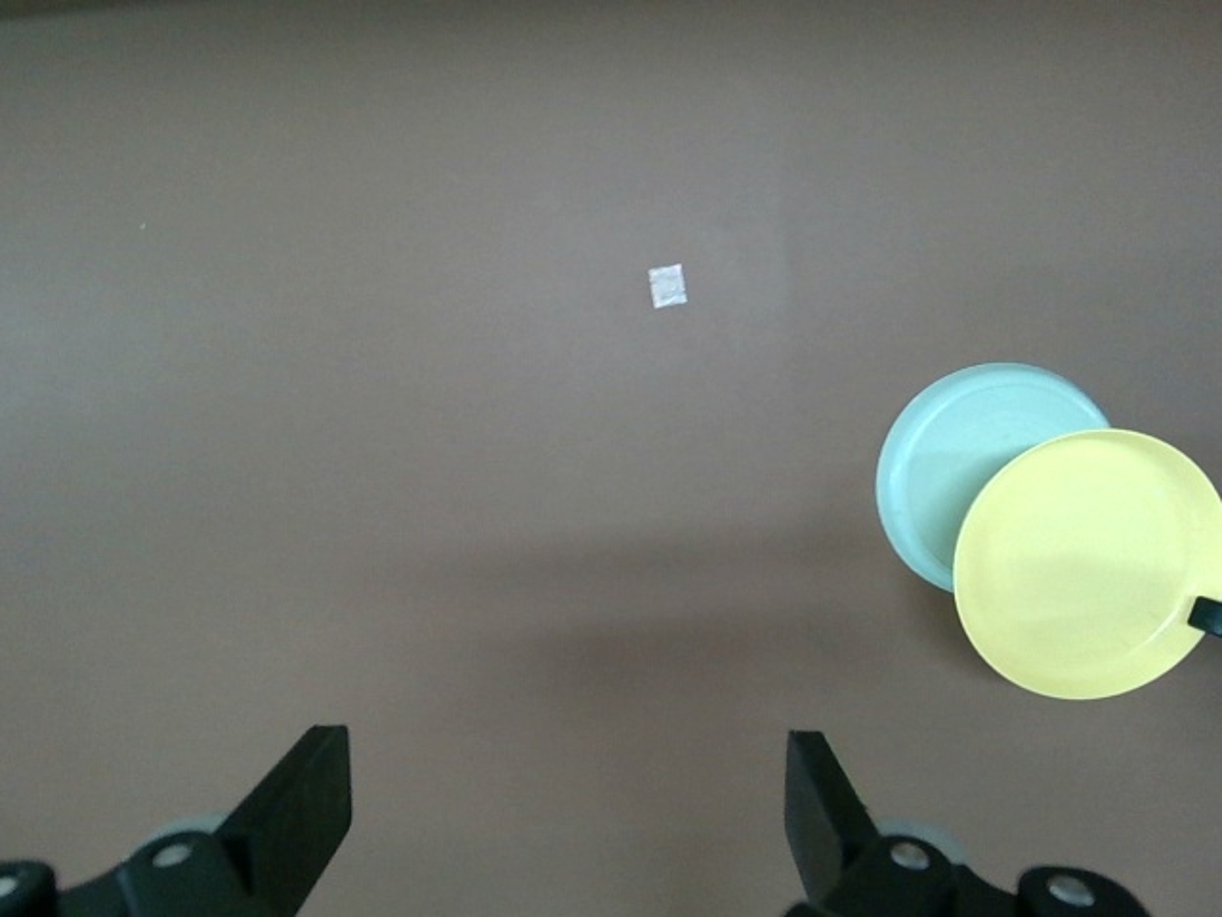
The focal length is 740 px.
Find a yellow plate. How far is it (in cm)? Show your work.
Location: (1089, 553)
Opposite edges: (1087, 432), (1087, 698)
Size in pixels = 698 - 432 = 266 px
Real size ≈ 17.9 cm
Depth = focal length * real size / size in pixels = 740 * 17.9 / 266 = 49.8 cm
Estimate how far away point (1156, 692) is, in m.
0.564
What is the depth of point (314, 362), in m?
0.578
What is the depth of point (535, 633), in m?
0.594
